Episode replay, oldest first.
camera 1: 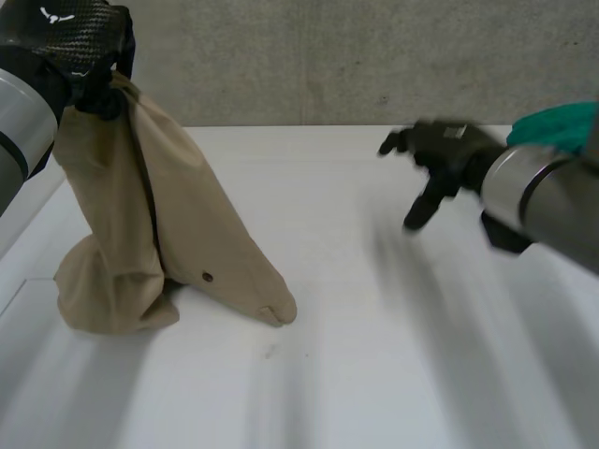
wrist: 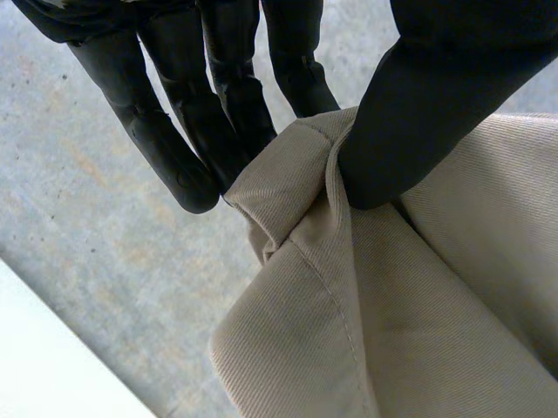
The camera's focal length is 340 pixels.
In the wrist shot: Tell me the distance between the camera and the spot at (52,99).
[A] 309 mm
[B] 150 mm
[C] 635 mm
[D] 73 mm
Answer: [C] 635 mm
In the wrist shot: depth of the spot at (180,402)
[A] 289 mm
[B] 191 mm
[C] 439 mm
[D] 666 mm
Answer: [D] 666 mm
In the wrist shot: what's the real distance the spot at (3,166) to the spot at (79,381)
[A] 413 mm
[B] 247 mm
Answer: [A] 413 mm
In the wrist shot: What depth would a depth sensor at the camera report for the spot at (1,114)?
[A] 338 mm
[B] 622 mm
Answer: [B] 622 mm
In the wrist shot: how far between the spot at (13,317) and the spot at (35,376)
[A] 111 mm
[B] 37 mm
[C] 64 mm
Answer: [A] 111 mm
